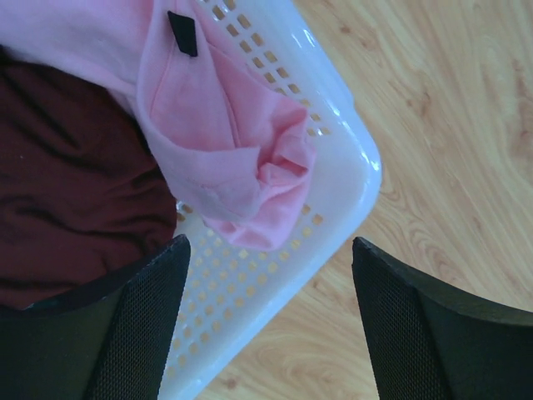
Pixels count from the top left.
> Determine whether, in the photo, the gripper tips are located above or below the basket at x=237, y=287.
above
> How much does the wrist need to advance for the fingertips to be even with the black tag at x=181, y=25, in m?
roughly 0.062 meters
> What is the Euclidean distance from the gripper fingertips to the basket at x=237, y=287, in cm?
roughly 7.4 centimeters
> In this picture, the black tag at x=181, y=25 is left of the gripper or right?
left
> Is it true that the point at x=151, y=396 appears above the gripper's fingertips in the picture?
no
